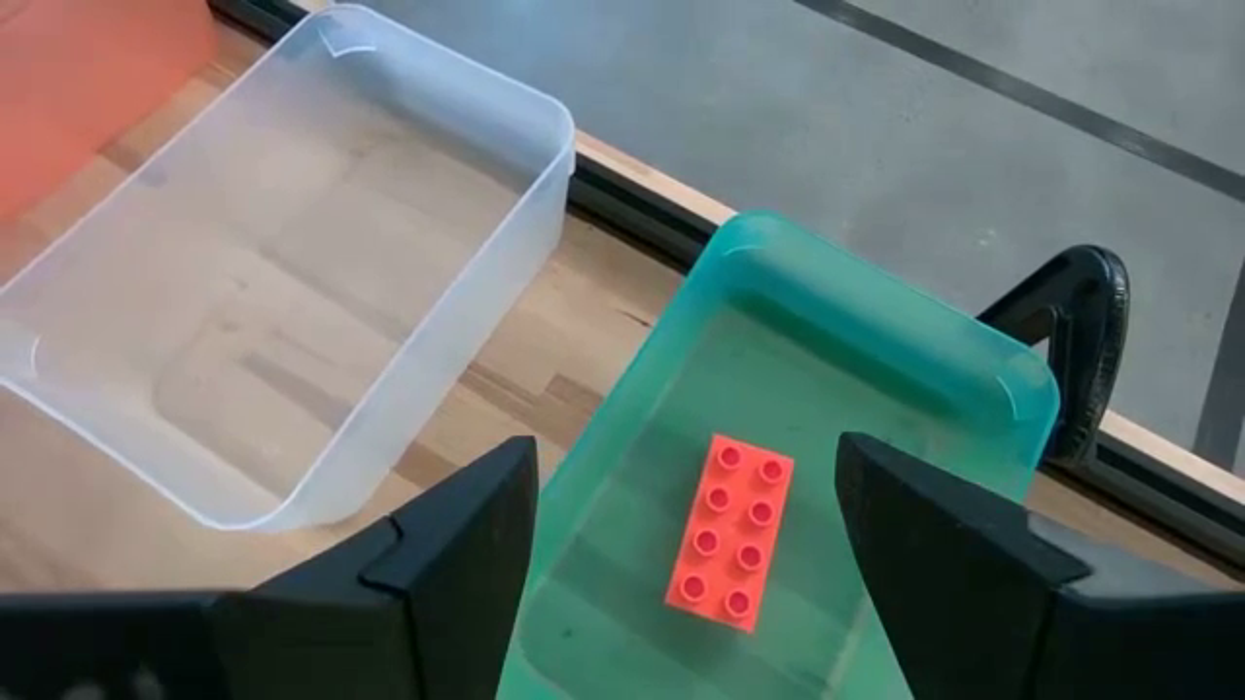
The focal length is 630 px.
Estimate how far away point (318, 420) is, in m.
0.261
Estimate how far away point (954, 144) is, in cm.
142.2
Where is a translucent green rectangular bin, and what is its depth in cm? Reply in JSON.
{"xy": [802, 350], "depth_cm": 27.7}
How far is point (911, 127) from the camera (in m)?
1.436
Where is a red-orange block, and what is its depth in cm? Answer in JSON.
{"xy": [714, 590], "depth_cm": 22.1}
